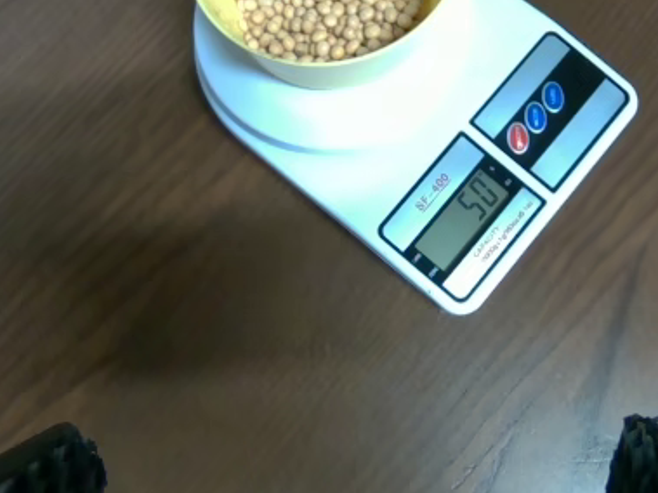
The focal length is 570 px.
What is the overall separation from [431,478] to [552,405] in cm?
6.9

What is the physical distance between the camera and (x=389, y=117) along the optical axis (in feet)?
0.89

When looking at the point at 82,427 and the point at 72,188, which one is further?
the point at 72,188

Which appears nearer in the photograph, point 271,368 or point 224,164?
point 271,368

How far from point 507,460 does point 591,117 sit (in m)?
0.18

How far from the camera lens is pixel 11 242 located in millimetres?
314

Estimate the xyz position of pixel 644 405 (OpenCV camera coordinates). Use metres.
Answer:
(0.153, 0.077, 0.262)

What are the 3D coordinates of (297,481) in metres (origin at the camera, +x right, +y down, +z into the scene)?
(-0.015, 0.114, 0.270)

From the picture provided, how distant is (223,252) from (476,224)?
131 millimetres

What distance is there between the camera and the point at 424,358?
27.7 centimetres

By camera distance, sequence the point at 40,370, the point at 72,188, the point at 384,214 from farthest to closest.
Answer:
the point at 72,188, the point at 40,370, the point at 384,214

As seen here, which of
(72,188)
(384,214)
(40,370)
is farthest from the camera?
(72,188)

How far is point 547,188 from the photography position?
0.28 metres

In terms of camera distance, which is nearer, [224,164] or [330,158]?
[330,158]

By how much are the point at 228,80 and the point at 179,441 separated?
180 millimetres

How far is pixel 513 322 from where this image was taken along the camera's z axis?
277mm

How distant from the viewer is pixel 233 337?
0.29 m

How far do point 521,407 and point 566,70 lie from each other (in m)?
0.17

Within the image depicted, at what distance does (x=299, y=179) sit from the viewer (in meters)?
0.28

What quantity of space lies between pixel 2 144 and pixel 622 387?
356 millimetres

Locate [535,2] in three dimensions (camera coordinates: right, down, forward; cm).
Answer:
(11.7, -13.8, 31.5)

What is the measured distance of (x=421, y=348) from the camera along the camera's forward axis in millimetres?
279

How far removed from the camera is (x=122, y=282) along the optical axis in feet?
0.99
